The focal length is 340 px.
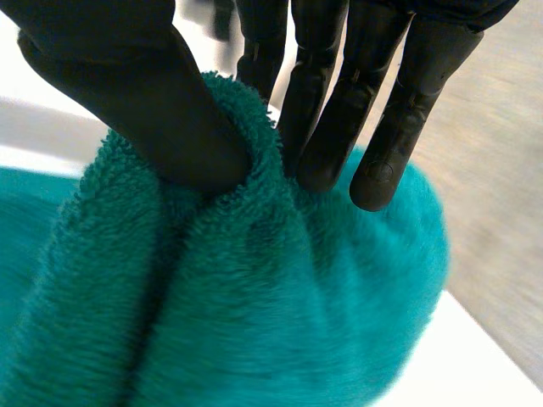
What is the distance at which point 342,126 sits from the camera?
0.123 m

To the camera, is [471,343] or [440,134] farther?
[440,134]

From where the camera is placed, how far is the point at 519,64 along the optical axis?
1.783 ft

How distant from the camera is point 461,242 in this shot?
1.888 feet

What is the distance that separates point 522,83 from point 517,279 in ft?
1.036

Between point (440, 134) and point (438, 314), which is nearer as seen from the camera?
point (438, 314)

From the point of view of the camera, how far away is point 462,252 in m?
0.574

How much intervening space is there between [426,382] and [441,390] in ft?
0.068

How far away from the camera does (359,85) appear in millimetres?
122

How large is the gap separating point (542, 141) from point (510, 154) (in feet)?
0.145

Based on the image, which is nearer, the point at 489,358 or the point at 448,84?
the point at 489,358

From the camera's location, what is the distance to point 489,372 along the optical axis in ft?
1.416

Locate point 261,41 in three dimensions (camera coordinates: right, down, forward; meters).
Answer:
(-0.003, -0.064, 0.135)

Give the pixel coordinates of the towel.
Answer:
(255,306)

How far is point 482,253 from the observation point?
55.4 centimetres

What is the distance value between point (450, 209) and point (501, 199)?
0.256 ft

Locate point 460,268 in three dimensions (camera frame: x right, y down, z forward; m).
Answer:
(0.332, 0.117, 0.574)

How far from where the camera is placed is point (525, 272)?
51.3 centimetres
